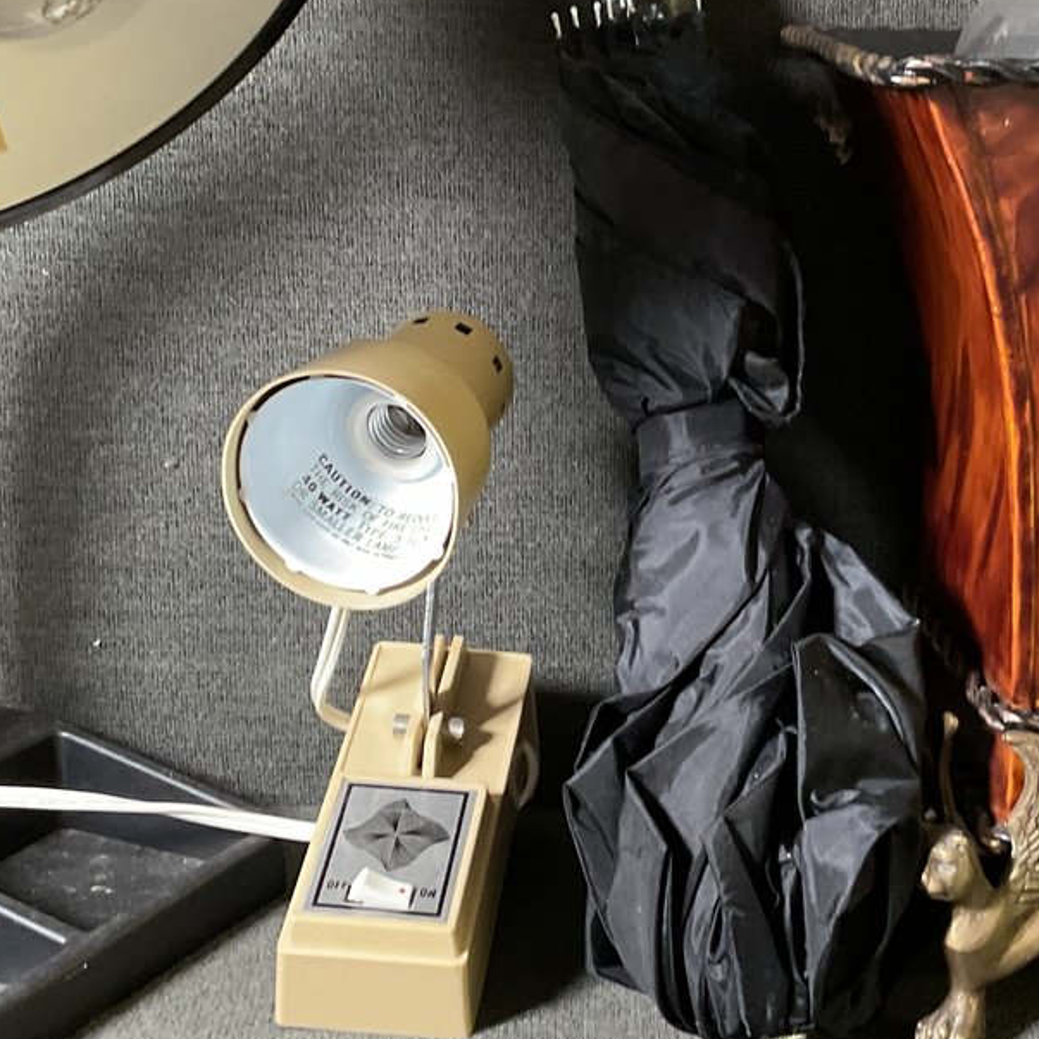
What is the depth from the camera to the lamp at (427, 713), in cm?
64.5
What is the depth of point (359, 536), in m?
0.605
